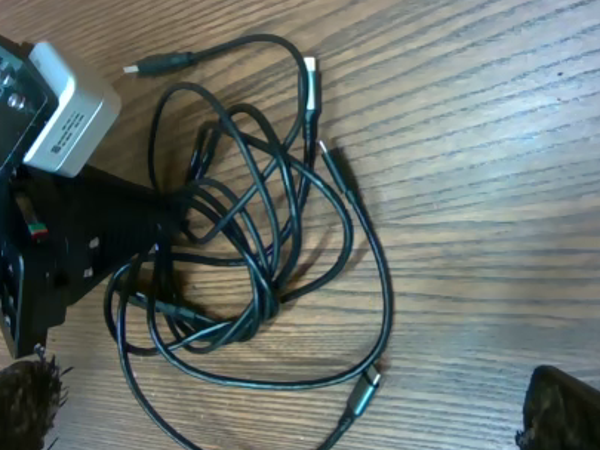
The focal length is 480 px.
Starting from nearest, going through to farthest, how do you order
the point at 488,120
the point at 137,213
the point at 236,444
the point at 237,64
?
the point at 488,120 < the point at 137,213 < the point at 237,64 < the point at 236,444

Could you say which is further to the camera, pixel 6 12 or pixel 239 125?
pixel 6 12

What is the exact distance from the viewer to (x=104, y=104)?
0.635ft

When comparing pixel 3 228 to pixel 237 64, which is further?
pixel 237 64

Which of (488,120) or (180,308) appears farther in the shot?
(180,308)

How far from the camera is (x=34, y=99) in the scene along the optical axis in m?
0.180

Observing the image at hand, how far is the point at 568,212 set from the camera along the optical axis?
20.9cm

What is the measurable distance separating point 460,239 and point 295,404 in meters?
0.134

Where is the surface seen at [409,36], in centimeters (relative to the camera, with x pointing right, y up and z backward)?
(5.4, 9.2, -23.3)

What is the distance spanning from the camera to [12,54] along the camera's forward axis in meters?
0.179

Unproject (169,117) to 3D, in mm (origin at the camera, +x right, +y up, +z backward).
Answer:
(-83, 68, -304)

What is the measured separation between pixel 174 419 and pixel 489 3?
1.001ft

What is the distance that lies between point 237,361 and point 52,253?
13.3 cm

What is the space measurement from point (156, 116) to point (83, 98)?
0.120 m

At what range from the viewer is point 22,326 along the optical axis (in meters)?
0.210

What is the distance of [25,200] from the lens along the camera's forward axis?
0.687 feet

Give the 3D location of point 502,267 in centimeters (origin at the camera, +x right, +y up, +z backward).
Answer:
(9.3, -1.9, -22.3)

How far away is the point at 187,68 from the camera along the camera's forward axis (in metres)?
0.295

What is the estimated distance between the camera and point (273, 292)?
0.269 meters

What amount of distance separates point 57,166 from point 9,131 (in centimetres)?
2.3

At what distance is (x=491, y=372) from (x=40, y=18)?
1.253 ft

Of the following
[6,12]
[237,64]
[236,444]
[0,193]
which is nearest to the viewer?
[0,193]

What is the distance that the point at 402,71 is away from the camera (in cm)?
23.6
